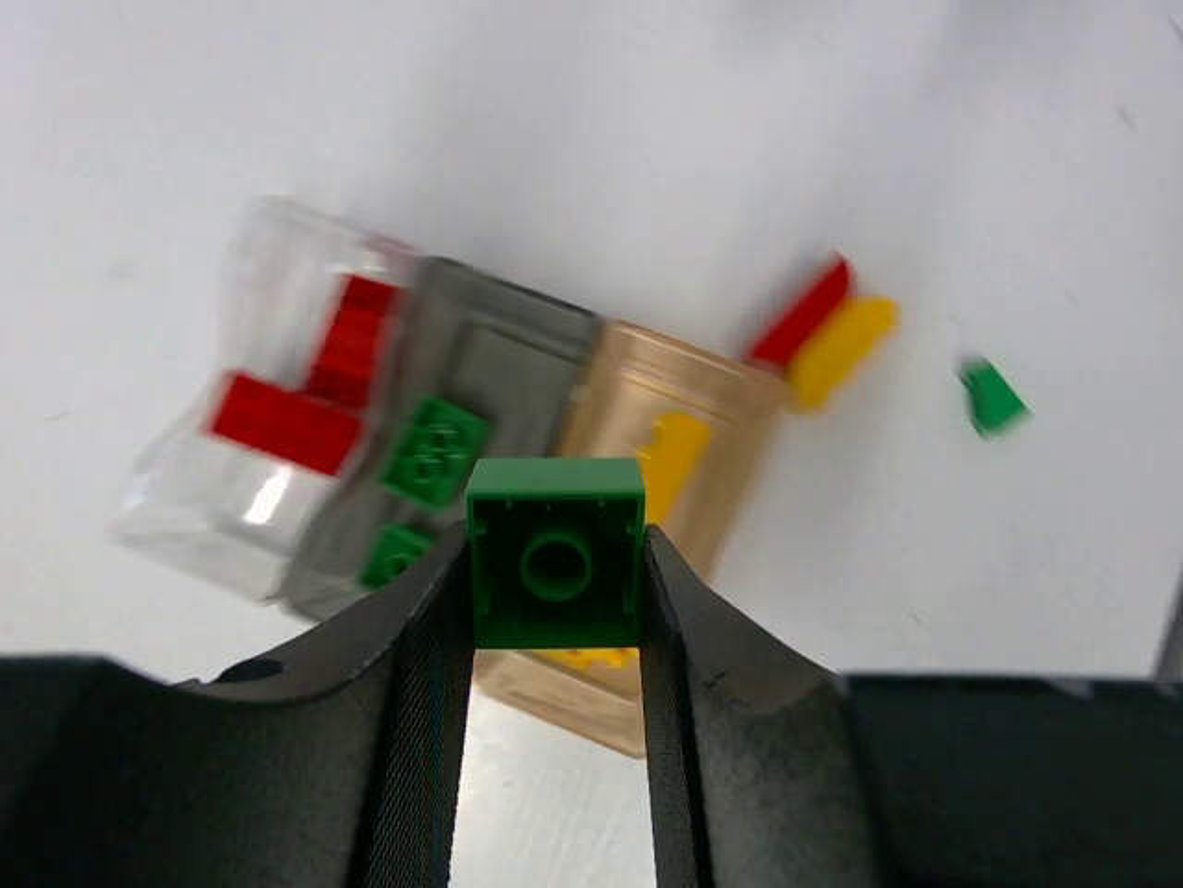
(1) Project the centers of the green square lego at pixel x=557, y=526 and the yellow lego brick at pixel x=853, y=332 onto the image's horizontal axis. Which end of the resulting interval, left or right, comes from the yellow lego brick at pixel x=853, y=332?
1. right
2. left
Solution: 1
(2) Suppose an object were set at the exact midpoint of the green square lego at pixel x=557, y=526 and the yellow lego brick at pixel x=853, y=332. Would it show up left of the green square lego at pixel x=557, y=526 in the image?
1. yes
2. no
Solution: 2
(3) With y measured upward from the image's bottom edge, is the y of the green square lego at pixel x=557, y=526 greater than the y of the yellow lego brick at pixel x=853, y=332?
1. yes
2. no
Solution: 2
